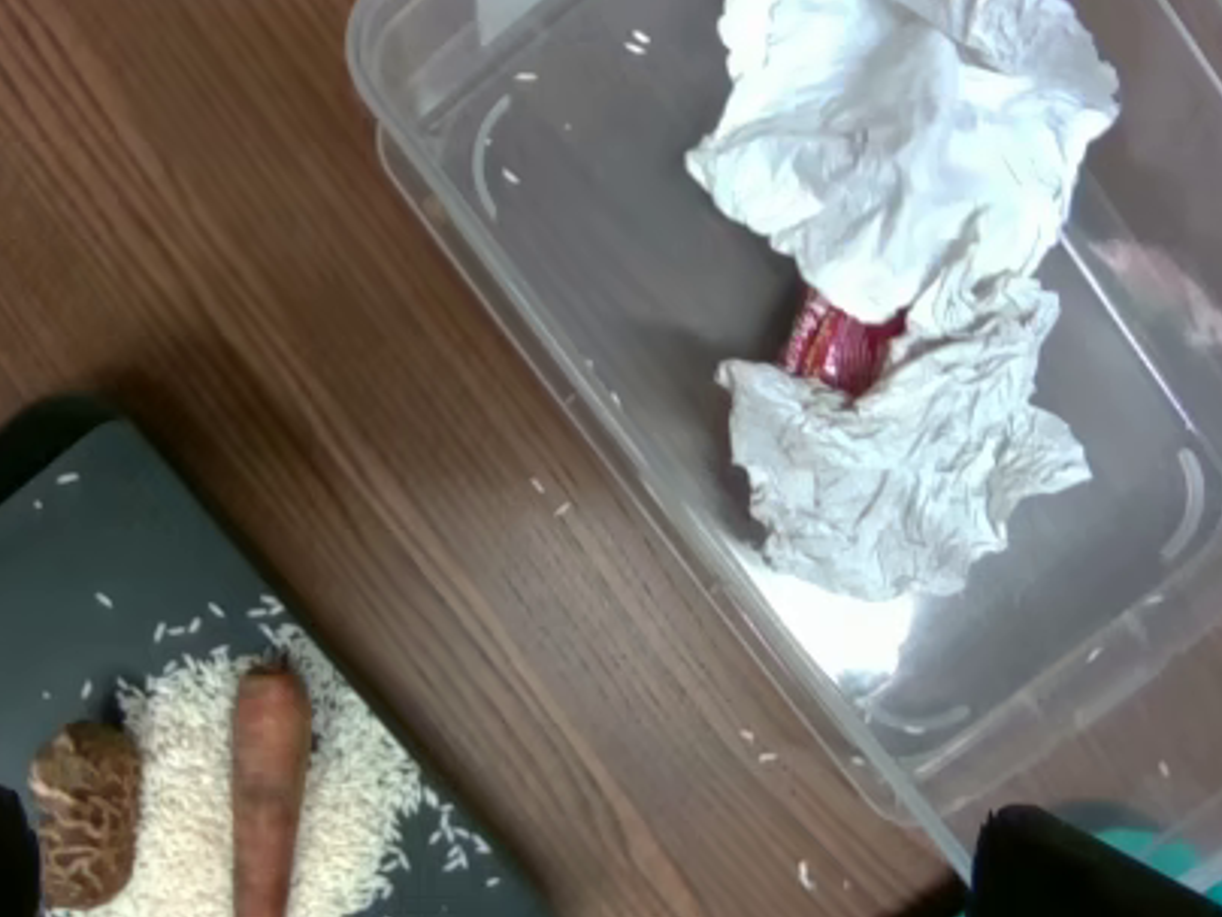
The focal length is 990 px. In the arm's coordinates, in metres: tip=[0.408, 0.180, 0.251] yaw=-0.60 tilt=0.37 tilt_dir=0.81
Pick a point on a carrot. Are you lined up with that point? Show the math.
Carrot: pixel (273, 703)
Going straight down, the gripper lands at: (461, 529)
Error right in the image ≈ -0.061 m
Error up in the image ≈ -0.055 m
Image right, in the arm's axes = (cos(yaw), sin(yaw)) = (cos(-0.60), sin(-0.60)) = (0.825, -0.565)
Image up, in the arm's axes = (-sin(yaw), cos(yaw)) = (0.565, 0.825)
Move = error right · image right + error up · image up = -0.061 · (0.825, -0.565) + (-0.055) · (0.565, 0.825) = (-0.081, -0.011) m
New position = tip + move = (0.408, 0.180) + (-0.081, -0.011) = (0.327, 0.169) m
Length of the move = √((-0.081)² + (-0.011)²) = 0.082 m
Lined up (within 0.02 m)? 0.082 ≥ 0.02, so no
